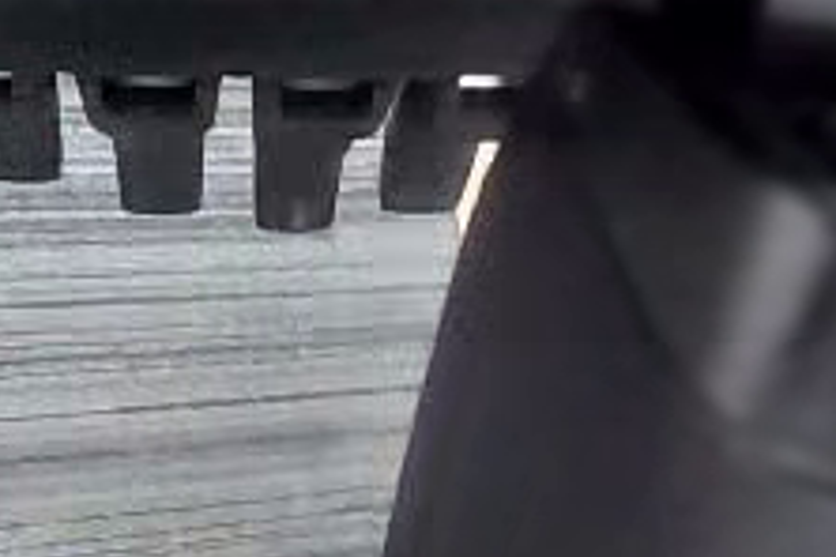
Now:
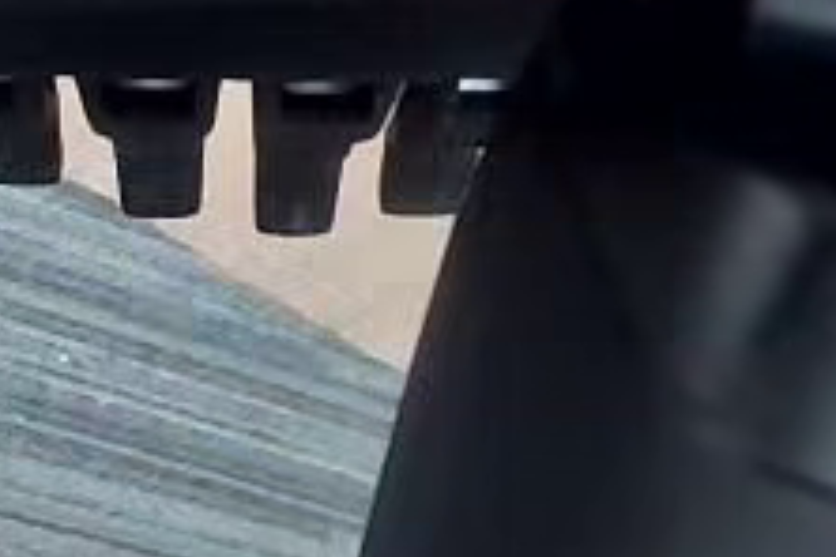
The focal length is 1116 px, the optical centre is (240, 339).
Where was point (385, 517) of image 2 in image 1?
on the gripper
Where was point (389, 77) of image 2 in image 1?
on the gripper
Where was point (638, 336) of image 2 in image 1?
on the gripper
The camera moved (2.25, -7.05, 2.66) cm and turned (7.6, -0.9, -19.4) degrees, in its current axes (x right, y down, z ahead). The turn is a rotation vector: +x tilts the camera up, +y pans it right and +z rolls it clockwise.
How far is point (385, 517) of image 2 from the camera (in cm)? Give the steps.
Same point in image 1: it moves with the camera, so can't triangulate
Depth ≈ 6.9 cm
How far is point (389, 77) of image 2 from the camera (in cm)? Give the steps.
Same point in image 1: it moves with the camera, so can't triangulate
Depth ≈ 8.4 cm
